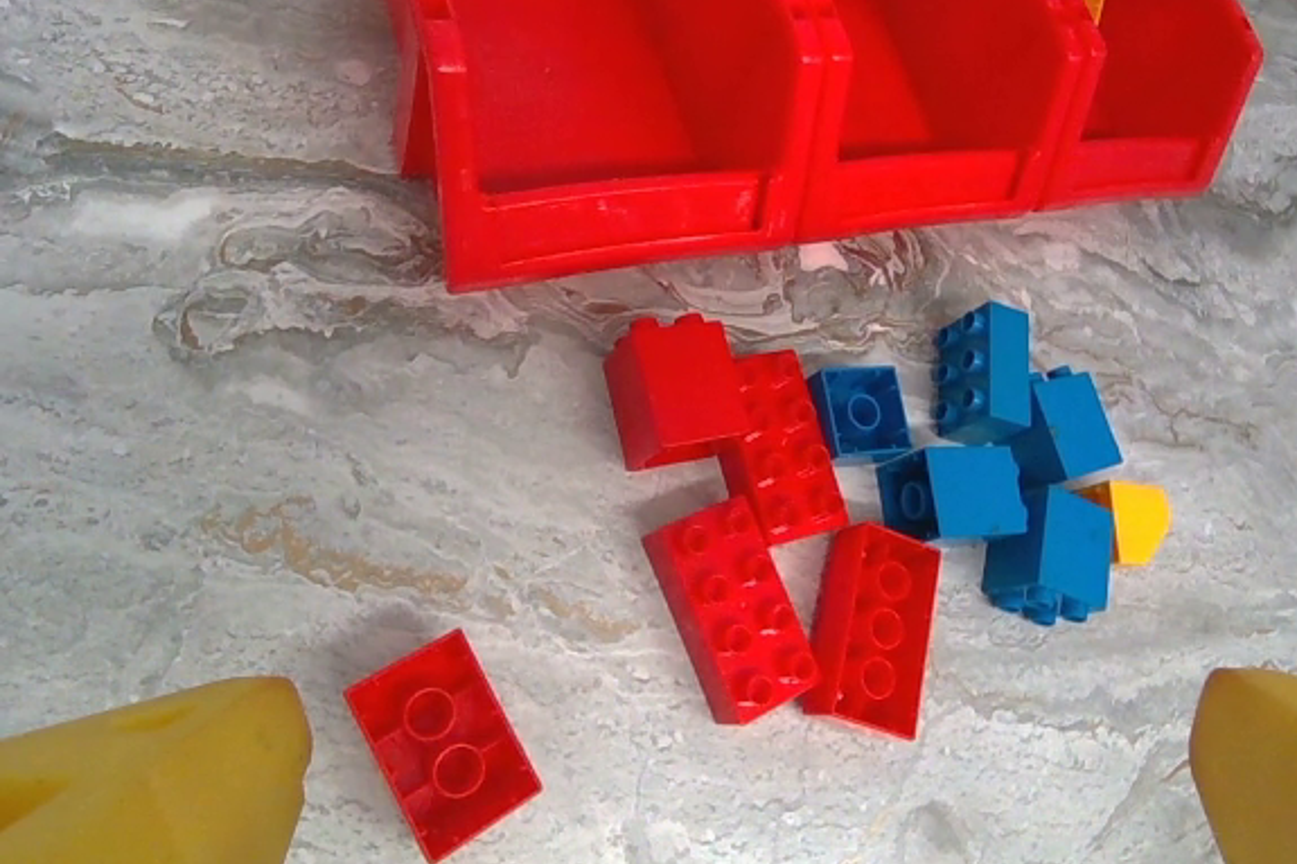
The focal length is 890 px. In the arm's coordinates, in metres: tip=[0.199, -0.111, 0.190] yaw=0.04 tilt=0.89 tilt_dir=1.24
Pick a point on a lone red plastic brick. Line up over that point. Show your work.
Lone red plastic brick: pixel (443, 741)
Spot straight below the gripper: (491, 727)
Offset right in the picture ≈ -0.012 m
Offset up in the picture ≈ -0.004 m
Picture right, in the arm's axes = (cos(yaw), sin(yaw)) = (cos(0.04), sin(0.04)) = (0.999, 0.040)
Picture up, in the arm's axes = (-sin(yaw), cos(yaw)) = (-0.040, 0.999)
Move = offset right × picture right + offset up × picture up = -0.012 × (0.999, 0.040) + (-0.004) × (-0.040, 0.999) = (-0.012, -0.004) m
Target = tip + move = (0.199, -0.111) + (-0.012, -0.004) = (0.187, -0.115) m
Length of the move = √((-0.012)² + (-0.004)²) = 0.013 m
Lined up before the move (within 0.02 m)? 0.013 < 0.02, so yes
